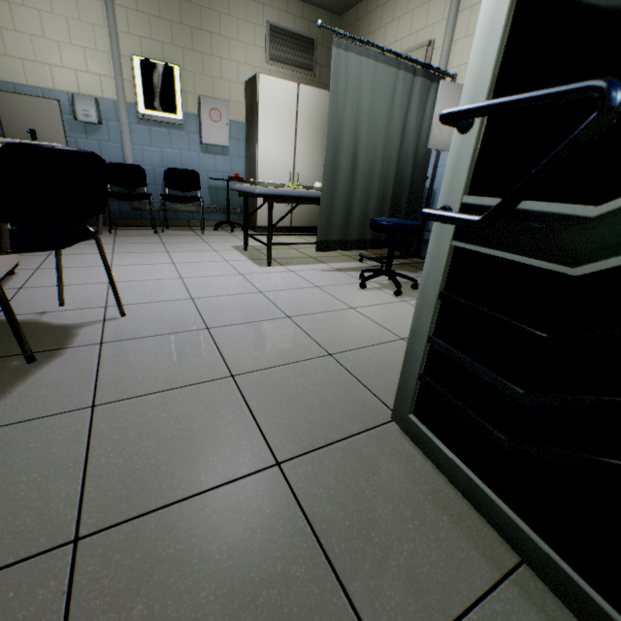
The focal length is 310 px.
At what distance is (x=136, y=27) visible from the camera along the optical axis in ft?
12.7

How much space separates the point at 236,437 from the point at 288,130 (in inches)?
187

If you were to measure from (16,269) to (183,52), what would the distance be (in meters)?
3.66

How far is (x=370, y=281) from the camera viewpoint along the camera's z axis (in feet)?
9.45

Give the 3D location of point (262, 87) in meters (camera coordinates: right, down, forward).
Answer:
(-0.66, -3.06, 4.26)

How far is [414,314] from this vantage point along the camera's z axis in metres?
0.99

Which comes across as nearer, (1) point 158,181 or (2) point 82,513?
(2) point 82,513

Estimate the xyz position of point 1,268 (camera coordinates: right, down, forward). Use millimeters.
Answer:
(-1993, -272, 2002)

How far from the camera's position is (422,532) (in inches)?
31.0

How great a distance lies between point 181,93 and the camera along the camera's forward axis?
14.0ft

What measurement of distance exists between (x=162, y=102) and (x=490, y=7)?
15.6ft

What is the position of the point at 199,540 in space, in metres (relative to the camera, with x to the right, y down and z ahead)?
(-0.26, 0.54, 0.73)

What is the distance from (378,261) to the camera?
3.30m

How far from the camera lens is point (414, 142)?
10.2ft

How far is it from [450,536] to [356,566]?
26 cm

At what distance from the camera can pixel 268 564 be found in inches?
27.4

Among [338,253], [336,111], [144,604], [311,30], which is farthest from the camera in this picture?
[311,30]

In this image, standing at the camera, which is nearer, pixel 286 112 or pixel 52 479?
pixel 52 479

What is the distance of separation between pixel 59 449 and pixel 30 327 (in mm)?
1014

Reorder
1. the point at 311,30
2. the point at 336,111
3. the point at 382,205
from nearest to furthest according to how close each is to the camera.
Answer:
the point at 336,111
the point at 382,205
the point at 311,30

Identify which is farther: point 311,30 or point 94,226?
point 311,30

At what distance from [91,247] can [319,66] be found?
451 centimetres

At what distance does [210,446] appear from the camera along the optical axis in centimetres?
98
